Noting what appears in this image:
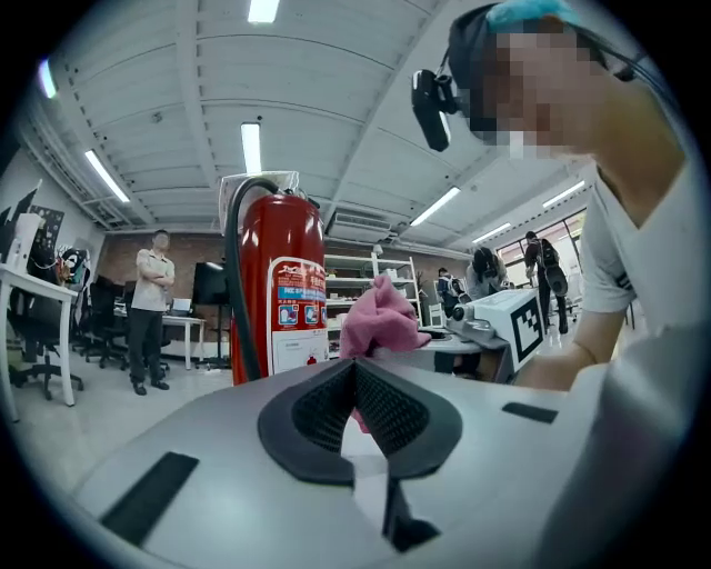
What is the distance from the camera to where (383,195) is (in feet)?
9.911

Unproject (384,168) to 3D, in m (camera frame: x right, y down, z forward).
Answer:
(0.480, -1.851, 2.403)

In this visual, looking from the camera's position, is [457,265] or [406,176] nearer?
[406,176]

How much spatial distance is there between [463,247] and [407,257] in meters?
2.504

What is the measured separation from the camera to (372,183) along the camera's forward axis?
8.942 feet

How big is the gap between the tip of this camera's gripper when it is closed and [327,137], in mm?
2634

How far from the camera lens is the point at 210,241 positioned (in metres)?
2.819

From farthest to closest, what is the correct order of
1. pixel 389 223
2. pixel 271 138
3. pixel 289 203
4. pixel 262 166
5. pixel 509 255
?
1. pixel 509 255
2. pixel 389 223
3. pixel 262 166
4. pixel 271 138
5. pixel 289 203

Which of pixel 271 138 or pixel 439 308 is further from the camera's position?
pixel 439 308

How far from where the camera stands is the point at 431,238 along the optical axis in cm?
481.5

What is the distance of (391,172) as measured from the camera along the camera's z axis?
249.8cm

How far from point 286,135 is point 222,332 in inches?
127.75

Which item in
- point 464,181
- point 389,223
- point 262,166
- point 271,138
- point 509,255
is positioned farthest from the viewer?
point 509,255

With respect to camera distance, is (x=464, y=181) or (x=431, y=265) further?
(x=431, y=265)

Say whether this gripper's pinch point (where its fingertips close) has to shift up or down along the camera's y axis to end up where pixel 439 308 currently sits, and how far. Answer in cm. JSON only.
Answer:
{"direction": "down", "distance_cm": 58.9}

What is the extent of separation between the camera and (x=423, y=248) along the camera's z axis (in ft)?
15.319

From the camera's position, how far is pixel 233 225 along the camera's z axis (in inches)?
5.81

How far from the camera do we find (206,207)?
8.331 ft

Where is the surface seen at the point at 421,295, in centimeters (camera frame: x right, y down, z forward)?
(171.5, 34.5, 416.2)

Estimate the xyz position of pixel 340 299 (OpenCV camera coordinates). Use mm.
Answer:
(-268, 319, 2976)

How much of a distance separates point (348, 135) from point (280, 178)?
7.698 ft

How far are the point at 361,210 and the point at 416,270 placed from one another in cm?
240.1

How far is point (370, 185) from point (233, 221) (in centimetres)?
311.6

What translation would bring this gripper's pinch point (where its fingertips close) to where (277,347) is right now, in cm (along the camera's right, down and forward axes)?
(-9.1, 1.6, 5.1)

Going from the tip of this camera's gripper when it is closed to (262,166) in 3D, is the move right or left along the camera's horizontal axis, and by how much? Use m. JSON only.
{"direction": "left", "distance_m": 1.417}

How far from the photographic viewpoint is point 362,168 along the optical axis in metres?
2.380

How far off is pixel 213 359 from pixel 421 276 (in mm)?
5175
